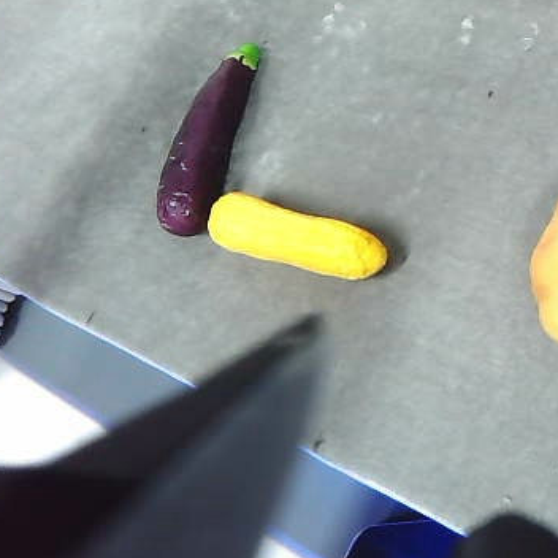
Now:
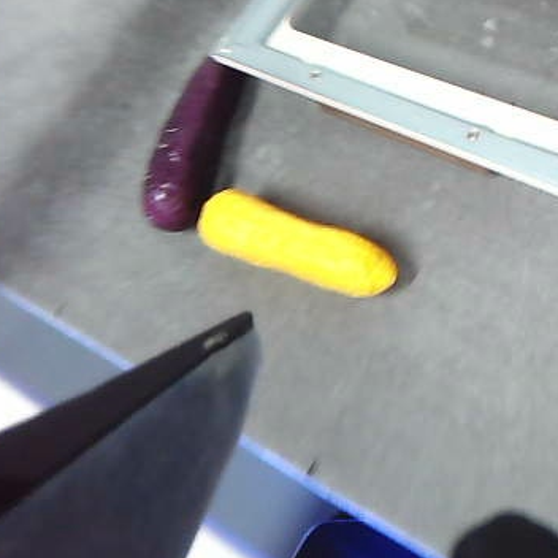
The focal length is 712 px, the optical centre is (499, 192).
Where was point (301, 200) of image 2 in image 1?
[301, 198]
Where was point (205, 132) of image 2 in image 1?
[211, 143]
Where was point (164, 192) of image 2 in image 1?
[175, 200]
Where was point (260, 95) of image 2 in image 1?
[262, 107]
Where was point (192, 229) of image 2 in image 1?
[204, 232]
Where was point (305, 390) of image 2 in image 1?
hidden
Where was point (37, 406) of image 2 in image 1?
[74, 405]
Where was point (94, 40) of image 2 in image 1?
[114, 73]
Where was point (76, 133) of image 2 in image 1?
[101, 158]
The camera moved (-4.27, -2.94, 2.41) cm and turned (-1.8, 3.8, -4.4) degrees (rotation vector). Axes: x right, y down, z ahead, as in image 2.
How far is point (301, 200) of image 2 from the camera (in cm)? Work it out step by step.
In image 1: (301, 198)
Lens distortion: small
Without the rotation = (301, 198) rotated by (1.8, -3.8, 4.4) degrees = (250, 158)
Disparity in x = 250 - 301 = -51 px
Pixels from centre = 250 - 499 = -249 px
Depth = (focal length * move right - pixels from centre * move ahead) / disparity = (712 * (-4.27) - (-249) * 2.41) / (-51) = (-3040.24 - (-600.09)) / (-51) = -2440.15 / (-51) = 47.8 cm
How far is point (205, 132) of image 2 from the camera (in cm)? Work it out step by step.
In image 1: (211, 143)
Lens distortion: small
Without the rotation = (211, 143) rotated by (1.8, -3.8, 4.4) degrees = (159, 94)
Disparity in x = 159 - 205 = -46 px
Pixels from centre = 159 - 499 = -340 px
Depth = (focal length * move right - pixels from centre * move ahead) / disparity = (712 * (-4.27) - (-340) * 2.41) / (-46) = (-3040.24 - (-819.4)) / (-46) = -2220.84 / (-46) = 48.3 cm
